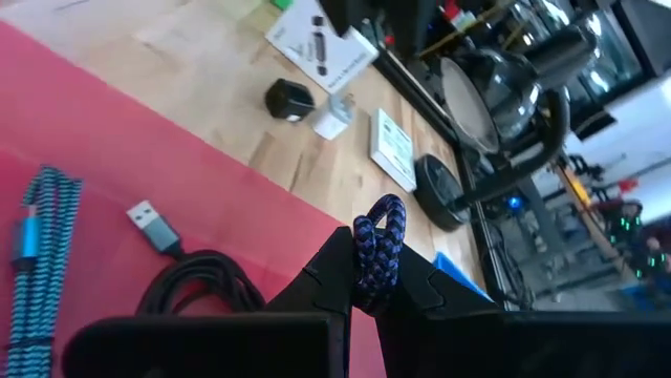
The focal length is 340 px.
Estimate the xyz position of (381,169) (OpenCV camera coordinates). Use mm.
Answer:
(63, -22, 467)

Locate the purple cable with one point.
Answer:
(379,244)

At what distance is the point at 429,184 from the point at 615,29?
500.2 cm

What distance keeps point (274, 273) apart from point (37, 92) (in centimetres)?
16.8

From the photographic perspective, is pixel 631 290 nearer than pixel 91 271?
No

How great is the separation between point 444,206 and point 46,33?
0.451 meters

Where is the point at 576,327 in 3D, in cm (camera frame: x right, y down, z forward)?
(2.5, 1.5, 3.5)

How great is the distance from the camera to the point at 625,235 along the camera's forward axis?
9.786 ft

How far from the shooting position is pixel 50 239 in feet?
0.490

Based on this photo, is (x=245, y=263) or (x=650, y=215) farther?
(x=650, y=215)

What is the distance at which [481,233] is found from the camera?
22.73 inches

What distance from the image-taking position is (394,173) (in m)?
0.466

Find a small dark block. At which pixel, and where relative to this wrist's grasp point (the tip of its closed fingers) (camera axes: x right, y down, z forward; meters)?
(289, 100), offset (-0.054, -0.102, 0.226)

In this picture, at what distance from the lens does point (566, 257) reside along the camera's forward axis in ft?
9.678

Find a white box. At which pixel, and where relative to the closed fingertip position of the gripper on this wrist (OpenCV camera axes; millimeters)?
(319, 46), offset (-29, -190, 316)

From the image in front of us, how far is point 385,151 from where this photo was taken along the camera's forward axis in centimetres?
45.8

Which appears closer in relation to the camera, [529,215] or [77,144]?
[77,144]

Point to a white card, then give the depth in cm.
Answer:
(393, 142), 49.7 cm

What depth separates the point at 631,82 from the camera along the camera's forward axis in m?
3.796

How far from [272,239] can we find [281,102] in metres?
0.157

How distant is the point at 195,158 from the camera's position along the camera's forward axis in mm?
180
